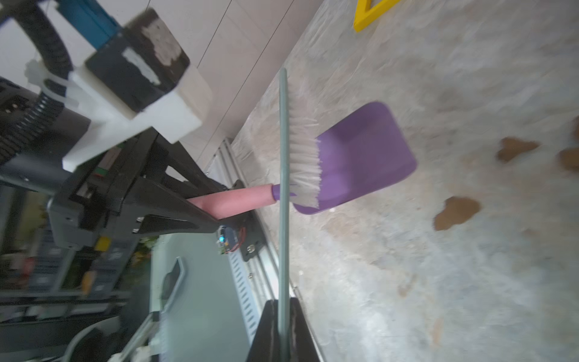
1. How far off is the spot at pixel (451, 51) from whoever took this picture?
27.9 cm
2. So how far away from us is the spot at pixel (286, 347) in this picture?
7.0 cm
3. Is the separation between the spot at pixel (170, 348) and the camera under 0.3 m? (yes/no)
no
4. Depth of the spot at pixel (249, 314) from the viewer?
38.8 cm
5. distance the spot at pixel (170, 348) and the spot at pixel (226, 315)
26.1 cm
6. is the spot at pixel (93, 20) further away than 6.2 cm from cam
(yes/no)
yes
